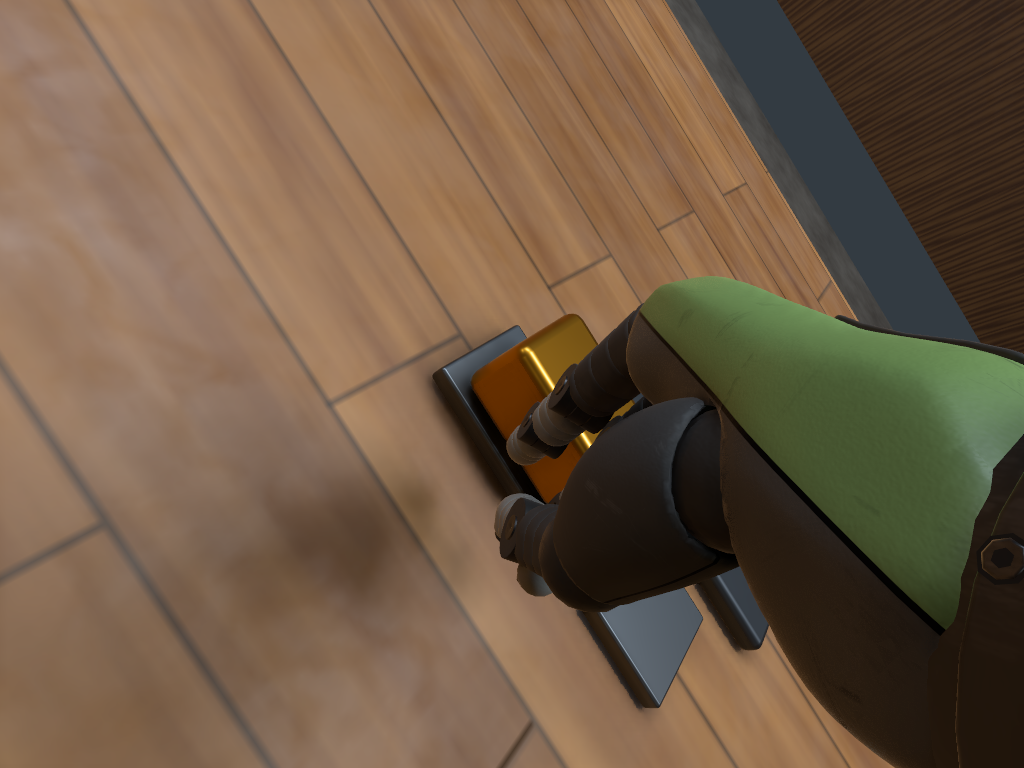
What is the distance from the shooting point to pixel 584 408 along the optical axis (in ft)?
0.549

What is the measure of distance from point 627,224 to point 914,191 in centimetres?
690.6

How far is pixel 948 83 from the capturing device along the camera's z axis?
5.397 m

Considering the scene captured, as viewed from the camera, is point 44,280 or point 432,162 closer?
point 44,280

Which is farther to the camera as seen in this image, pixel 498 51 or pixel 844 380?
pixel 498 51

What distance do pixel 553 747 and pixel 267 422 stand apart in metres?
0.167

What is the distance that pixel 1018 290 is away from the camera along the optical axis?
5.697 meters

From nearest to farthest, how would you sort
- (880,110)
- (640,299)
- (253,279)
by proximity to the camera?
1. (253,279)
2. (640,299)
3. (880,110)

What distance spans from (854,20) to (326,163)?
710.3 centimetres

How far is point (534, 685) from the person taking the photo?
23.8 centimetres

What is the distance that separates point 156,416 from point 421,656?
0.121 meters

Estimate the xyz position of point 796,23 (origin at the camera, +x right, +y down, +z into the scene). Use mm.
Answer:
(2809, -3560, 5860)

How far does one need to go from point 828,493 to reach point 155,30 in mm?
294

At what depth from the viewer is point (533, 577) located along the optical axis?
0.175 meters

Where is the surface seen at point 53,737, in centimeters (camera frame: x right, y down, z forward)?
(-11.3, 8.7, 14.6)

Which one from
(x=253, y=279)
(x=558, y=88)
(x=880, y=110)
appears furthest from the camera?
(x=880, y=110)

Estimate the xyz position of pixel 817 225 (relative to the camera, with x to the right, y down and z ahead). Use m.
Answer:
(1.977, -1.026, 3.842)

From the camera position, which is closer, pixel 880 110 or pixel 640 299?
pixel 640 299

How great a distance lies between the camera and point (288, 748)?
177 millimetres

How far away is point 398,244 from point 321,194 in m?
0.040

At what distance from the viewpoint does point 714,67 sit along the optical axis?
3685 mm

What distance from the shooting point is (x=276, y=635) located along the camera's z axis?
7.32 inches

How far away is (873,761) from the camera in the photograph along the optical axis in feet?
1.229
